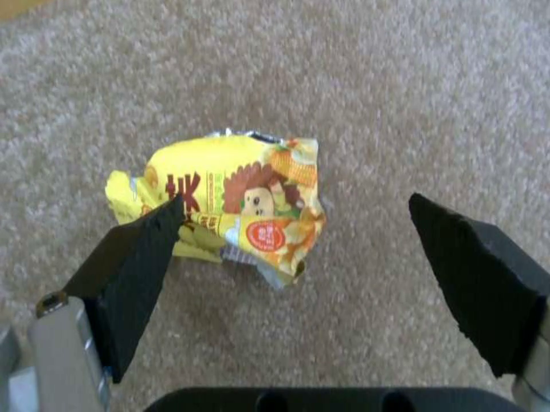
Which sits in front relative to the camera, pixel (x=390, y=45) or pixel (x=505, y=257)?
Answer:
pixel (x=505, y=257)
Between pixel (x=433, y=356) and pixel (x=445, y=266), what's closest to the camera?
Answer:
pixel (x=445, y=266)
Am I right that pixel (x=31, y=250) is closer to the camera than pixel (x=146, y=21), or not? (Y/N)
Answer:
Y
